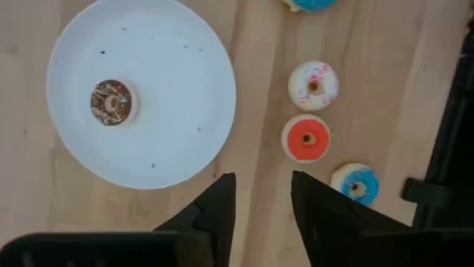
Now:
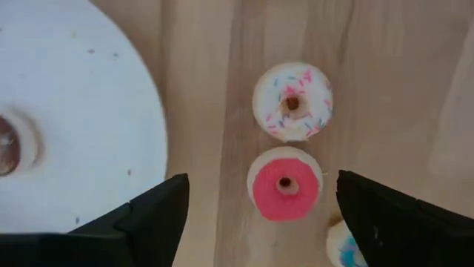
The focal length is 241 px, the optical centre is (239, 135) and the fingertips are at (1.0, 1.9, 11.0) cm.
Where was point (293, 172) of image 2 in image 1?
[313, 129]
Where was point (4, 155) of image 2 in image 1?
[121, 109]
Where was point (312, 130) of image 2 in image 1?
[326, 101]
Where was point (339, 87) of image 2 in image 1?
[342, 78]
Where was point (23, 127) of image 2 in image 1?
[132, 93]
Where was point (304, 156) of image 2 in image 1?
[320, 120]
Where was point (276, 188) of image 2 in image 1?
[301, 139]
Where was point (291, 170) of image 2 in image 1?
[312, 127]
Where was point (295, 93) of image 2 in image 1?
[316, 79]
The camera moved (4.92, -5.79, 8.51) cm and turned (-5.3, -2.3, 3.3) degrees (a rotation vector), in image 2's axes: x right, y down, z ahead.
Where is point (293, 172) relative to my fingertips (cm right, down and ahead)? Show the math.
Match in image 1: (313, 129)
Lens distortion: small
Corrected for the turn = (313, 129) rotated by (5.3, 2.3, -3.3) degrees = (323, 102)
Disparity in y = 102 - 172 = -70 px
Pixels from centre = 102 - 135 = -33 px
Depth = (focal length * move down - pixels from centre * move ahead) / disparity = (241 * (-5.79) - (-33) * 8.51) / (-70) = (-1395.39 - (-280.83)) / (-70) = -1114.56 / (-70) = 15.9 cm
Right of the camera = (x - centre x) * depth / focal length = (293 - 239) * 15.9 / 241 = 3.6 cm
Down from the camera = (y - centre y) * depth / focal length = (172 - 135) * 15.9 / 241 = 2.4 cm
Offset = (right, down, depth) - fingertips = (3.6, 2.4, 15.9) - (1.0, 1.9, 11.0) = (2.6, 0.5, 4.9) cm
Would closing now pinch that exact spot? no
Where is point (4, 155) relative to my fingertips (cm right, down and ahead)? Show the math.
Match in image 1: (121, 109)
Lens distortion: small
Corrected for the turn = (121, 109) rotated by (5.3, 2.3, -3.3) degrees = (129, 93)
Disparity in x = 129 - 4 = 125 px
Pixels from centre = 129 - 239 = -110 px
Depth = (focal length * move right - pixels from centre * move ahead) / disparity = (241 * 4.92 - (-110) * 8.51) / 125 = (1185.72 - (-936.1)) / 125 = 2121.82 / 125 = 17.0 cm
Right of the camera ~ -16.8 cm
Down from the camera ~ 1.4 cm
Offset = (right, down, depth) - fingertips = (-16.8, 1.4, 17.0) - (1.0, 1.9, 11.0) = (-17.8, -0.5, 6.0) cm
Would closing now pinch that exact spot? no
